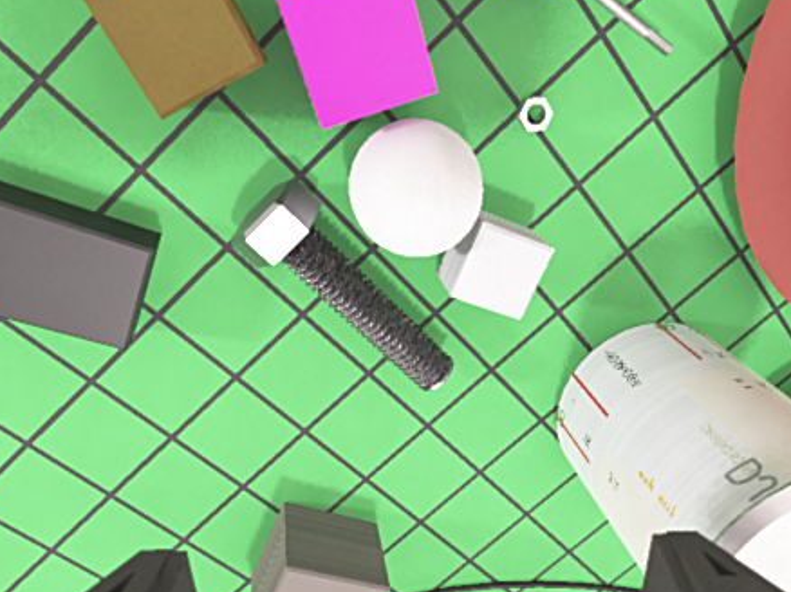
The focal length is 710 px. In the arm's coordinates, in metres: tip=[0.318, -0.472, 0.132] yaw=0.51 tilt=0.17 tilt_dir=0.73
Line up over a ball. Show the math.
Ball: at (416, 186)
Where the gripper would land: (350, 303)
Error right in the image ≈ 0.018 m
Error up in the image ≈ 0.041 m
Image right, in the arm's axes = (cos(yaw), sin(yaw)) = (cos(0.51), sin(0.51)) = (0.873, 0.488)
Image up, in the arm's axes = (-sin(yaw), cos(yaw)) = (-0.488, 0.873)
Move = error right × image right + error up × image up = 0.018 × (0.873, 0.488) + 0.041 × (-0.488, 0.873) = (-0.004, 0.045) m
Goal = tip + move = (0.318, -0.472) + (-0.004, 0.045) = (0.314, -0.427) m
Distance to move = √((-0.004)² + 0.045²) = 0.045 m
Already lined up (within 0.02 m)? 0.045 ≥ 0.02, so no
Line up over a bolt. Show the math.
Bolt: at (336, 280)
Where the gripper would land: (350, 303)
Error right in the image ≈ -0.004 m
Error up in the image ≈ 0.009 m
Image right, in the arm's axes = (cos(yaw), sin(yaw)) = (cos(0.51), sin(0.51)) = (0.873, 0.488)
Image up, in the arm's axes = (-sin(yaw), cos(yaw)) = (-0.488, 0.873)
Move = error right × image right + error up × image up = -0.004 × (0.873, 0.488) + 0.009 × (-0.488, 0.873) = (-0.008, 0.006) m
Goal = tip + move = (0.318, -0.472) + (-0.008, 0.006) = (0.310, -0.466) m
Distance to move = √((-0.008)² + 0.006²) = 0.010 m
Already lined up (within 0.02 m)? 0.010 < 0.02, so yes
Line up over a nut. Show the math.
Nut: at (544, 114)
Where the gripper would land: (350, 303)
Error right in the image ≈ 0.066 m
Error up in the image ≈ 0.053 m
Image right, in the arm's axes = (cos(yaw), sin(yaw)) = (cos(0.51), sin(0.51)) = (0.873, 0.488)
Image up, in the arm's axes = (-sin(yaw), cos(yaw)) = (-0.488, 0.873)
Move = error right × image right + error up × image up = 0.066 × (0.873, 0.488) + 0.053 × (-0.488, 0.873) = (0.032, 0.078) m
Goal = tip + move = (0.318, -0.472) + (0.032, 0.078) = (0.350, -0.394) m
Distance to move = √(0.032² + 0.078²) = 0.084 m
Already lined up (within 0.02 m)? 0.084 ≥ 0.02, so no
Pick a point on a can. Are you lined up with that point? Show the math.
Can: at (737, 471)
Where the gripper would land: (350, 303)
Error right in the image ≈ 0.095 m
Error up in the image ≈ -0.028 m
Image right, in the arm's axes = (cos(yaw), sin(yaw)) = (cos(0.51), sin(0.51)) = (0.873, 0.488)
Image up, in the arm's axes = (-sin(yaw), cos(yaw)) = (-0.488, 0.873)
Move = error right × image right + error up × image up = 0.095 × (0.873, 0.488) + (-0.028) × (-0.488, 0.873) = (0.097, 0.022) m
Goal = tip + move = (0.318, -0.472) + (0.097, 0.022) = (0.415, -0.450) m
Distance to move = √(0.097² + 0.022²) = 0.099 m
Lined up (within 0.02 m)? 0.099 ≥ 0.02, so no
